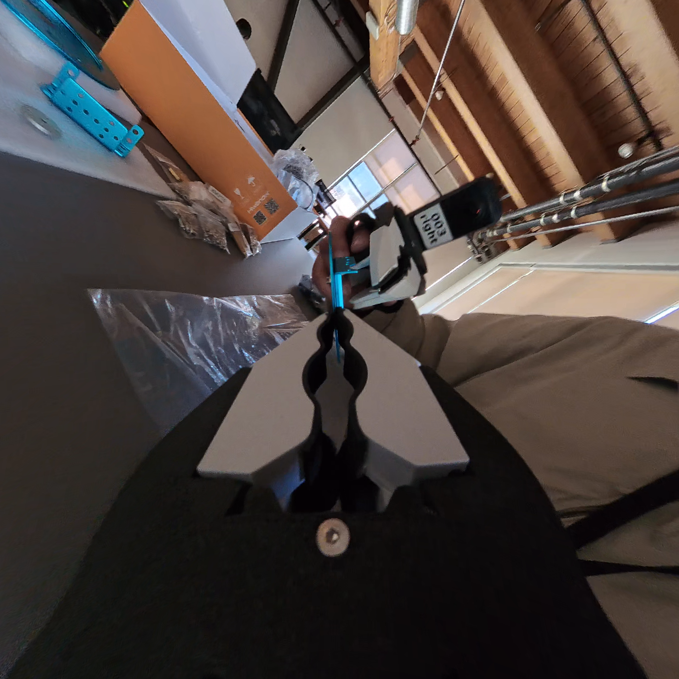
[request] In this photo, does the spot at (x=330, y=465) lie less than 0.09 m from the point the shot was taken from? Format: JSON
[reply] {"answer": false}
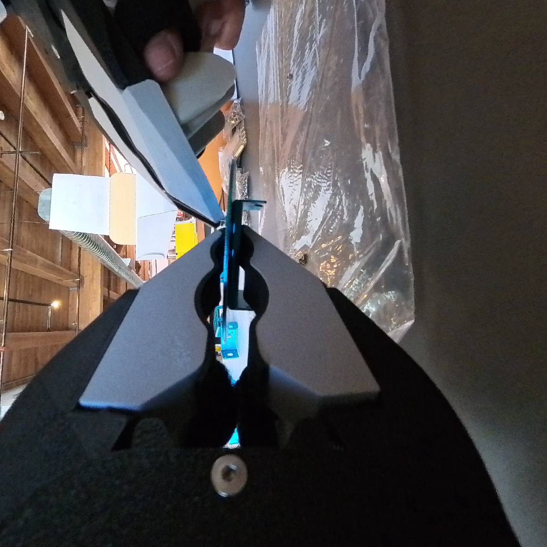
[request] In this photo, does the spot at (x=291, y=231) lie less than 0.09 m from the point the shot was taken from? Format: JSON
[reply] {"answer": false}
